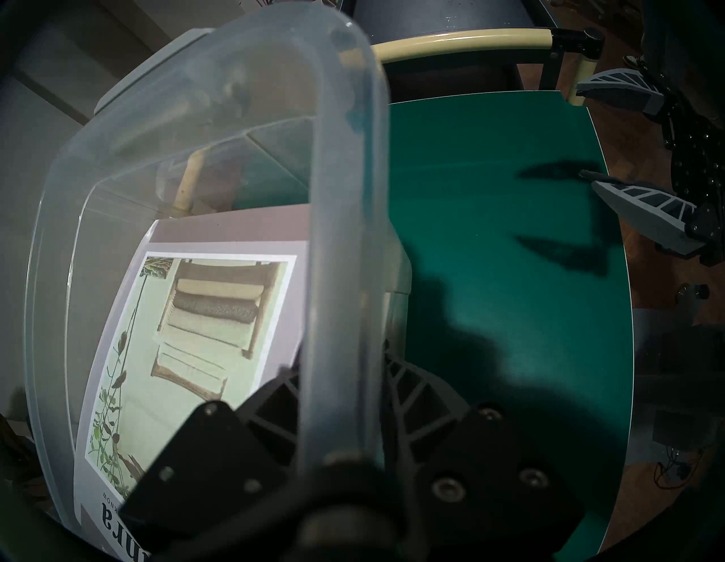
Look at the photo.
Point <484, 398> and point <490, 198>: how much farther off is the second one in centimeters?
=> The camera's distance to point <490, 198> is greater than its distance to point <484, 398> by 5.4 centimeters.
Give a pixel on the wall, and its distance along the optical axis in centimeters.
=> <344, 234>, 7.6 centimeters
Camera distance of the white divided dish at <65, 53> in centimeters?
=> I don't see any white divided dish in this image.
